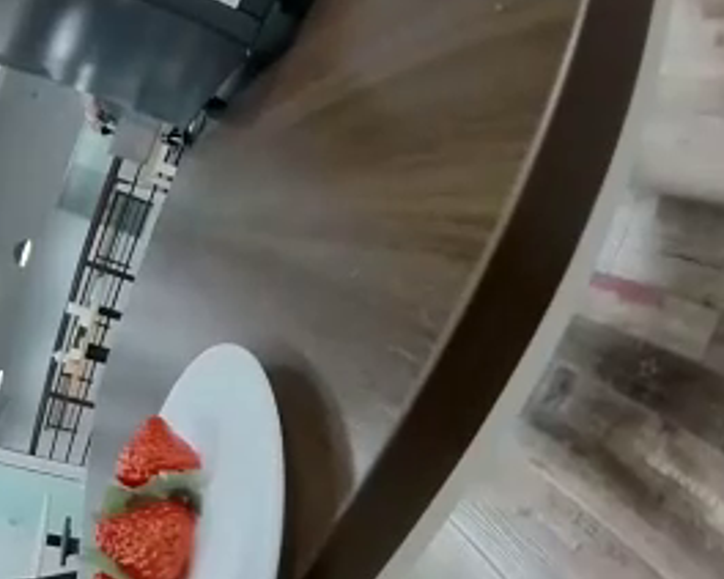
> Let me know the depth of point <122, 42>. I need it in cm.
31.3 centimetres
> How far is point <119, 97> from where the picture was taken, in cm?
48.2 centimetres
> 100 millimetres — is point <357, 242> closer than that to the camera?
no
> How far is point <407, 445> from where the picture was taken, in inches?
3.6 inches
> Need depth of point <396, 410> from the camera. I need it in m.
0.092 metres
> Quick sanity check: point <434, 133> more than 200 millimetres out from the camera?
no
